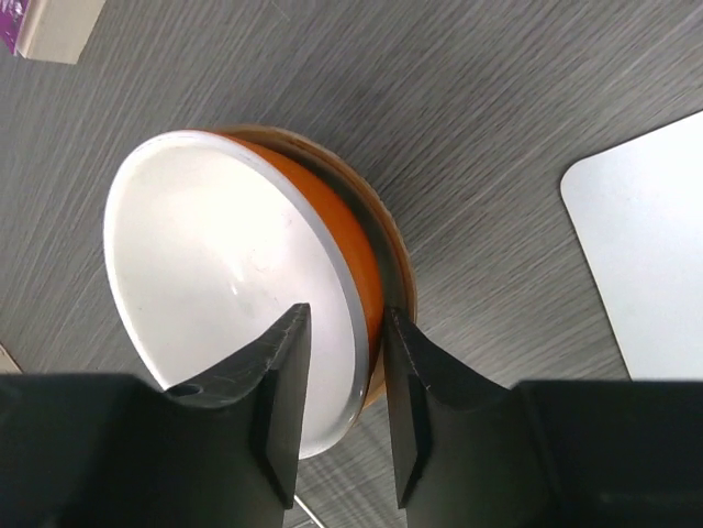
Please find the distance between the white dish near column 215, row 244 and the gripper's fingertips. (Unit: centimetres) I'd put it at 7.1 centimeters.
